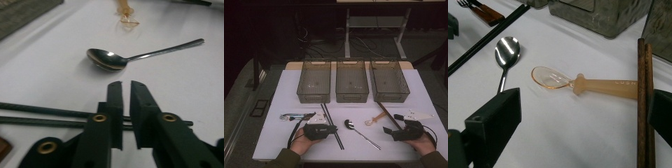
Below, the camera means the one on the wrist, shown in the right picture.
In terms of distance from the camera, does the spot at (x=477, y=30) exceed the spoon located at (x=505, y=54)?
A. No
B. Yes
B. Yes
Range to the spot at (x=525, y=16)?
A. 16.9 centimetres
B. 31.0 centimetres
B. 31.0 centimetres
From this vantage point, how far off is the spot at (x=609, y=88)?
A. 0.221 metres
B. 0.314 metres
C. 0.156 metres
C. 0.156 metres
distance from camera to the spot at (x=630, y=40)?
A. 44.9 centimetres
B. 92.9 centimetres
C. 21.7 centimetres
C. 21.7 centimetres
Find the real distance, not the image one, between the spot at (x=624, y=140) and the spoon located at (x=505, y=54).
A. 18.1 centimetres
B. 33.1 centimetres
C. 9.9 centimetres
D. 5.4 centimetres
A. 18.1 centimetres
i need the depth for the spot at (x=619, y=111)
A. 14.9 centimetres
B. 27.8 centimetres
A. 14.9 centimetres
